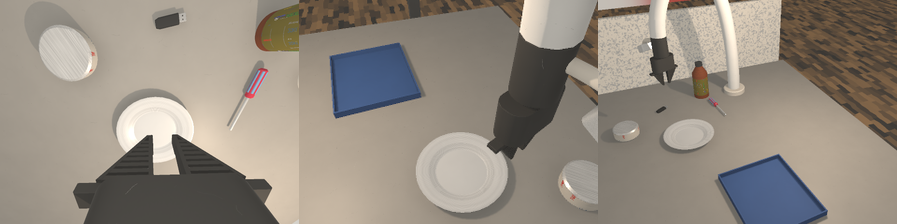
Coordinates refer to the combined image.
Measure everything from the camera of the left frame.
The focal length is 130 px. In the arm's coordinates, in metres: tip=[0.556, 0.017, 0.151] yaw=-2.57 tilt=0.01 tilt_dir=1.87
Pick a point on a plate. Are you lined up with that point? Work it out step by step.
Plate: at (155, 123)
Spot straight below the gripper: (154, 88)
Offset right in the picture ≈ 0.000 m
Offset up in the picture ≈ -0.078 m
Picture right, in the arm's axes = (cos(yaw), sin(yaw)) = (cos(-2.57), sin(-2.57)) = (-0.841, -0.541)
Picture up, in the arm's axes = (-sin(yaw), cos(yaw)) = (0.541, -0.841)
Move = offset right × picture right + offset up × picture up = 0.000 × (-0.841, -0.541) + (-0.078) × (0.541, -0.841) = (-0.042, 0.066) m
New position = tip + move = (0.556, 0.017) + (-0.042, 0.066) = (0.514, 0.083) m
Length of the move = √((-0.042)² + 0.066²) = 0.078 m
Lined up (within 0.02 m)? 0.078 ≥ 0.02, so no
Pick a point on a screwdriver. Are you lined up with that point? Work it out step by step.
Screwdriver: at (252, 90)
Spot straight below the gripper: (154, 88)
Offset right in the picture ≈ 0.188 m
Offset up in the picture ≈ -0.005 m
Picture right, in the arm's axes = (cos(yaw), sin(yaw)) = (cos(-2.57), sin(-2.57)) = (-0.841, -0.541)
Picture up, in the arm's axes = (-sin(yaw), cos(yaw)) = (0.541, -0.841)
Move = offset right × picture right + offset up × picture up = 0.188 × (-0.841, -0.541) + (-0.005) × (0.541, -0.841) = (-0.161, -0.098) m
New position = tip + move = (0.556, 0.017) + (-0.161, -0.098) = (0.395, -0.081) m
Length of the move = √((-0.161)² + (-0.098)²) = 0.188 m
Lined up (within 0.02 m)? 0.188 ≥ 0.02, so no
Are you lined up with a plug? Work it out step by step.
Plug: at (170, 20)
Spot straight below the gripper: (154, 88)
Offset right in the picture ≈ 0.026 m
Offset up in the picture ≈ 0.115 m
Picture right, in the arm's axes = (cos(yaw), sin(yaw)) = (cos(-2.57), sin(-2.57)) = (-0.841, -0.541)
Picture up, in the arm's axes = (-sin(yaw), cos(yaw)) = (0.541, -0.841)
Move = offset right × picture right + offset up × picture up = 0.026 × (-0.841, -0.541) + 0.115 × (0.541, -0.841) = (0.040, -0.111) m
New position = tip + move = (0.556, 0.017) + (0.040, -0.111) = (0.596, -0.094) m
Length of the move = √(0.040² + (-0.111)²) = 0.118 m
Lined up (within 0.02 m)? 0.118 ≥ 0.02, so no
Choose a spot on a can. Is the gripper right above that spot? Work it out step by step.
Can: at (68, 53)
Spot straight below the gripper: (154, 88)
Offset right in the picture ≈ -0.139 m
Offset up in the picture ≈ 0.072 m
Picture right, in the arm's axes = (cos(yaw), sin(yaw)) = (cos(-2.57), sin(-2.57)) = (-0.841, -0.541)
Picture up, in the arm's axes = (-sin(yaw), cos(yaw)) = (0.541, -0.841)
Move = offset right × picture right + offset up × picture up = -0.139 × (-0.841, -0.541) + 0.072 × (0.541, -0.841) = (0.156, 0.015) m
New position = tip + move = (0.556, 0.017) + (0.156, 0.015) = (0.712, 0.032) m
Length of the move = √(0.156² + 0.015²) = 0.157 m
Lined up (within 0.02 m)? 0.157 ≥ 0.02, so no
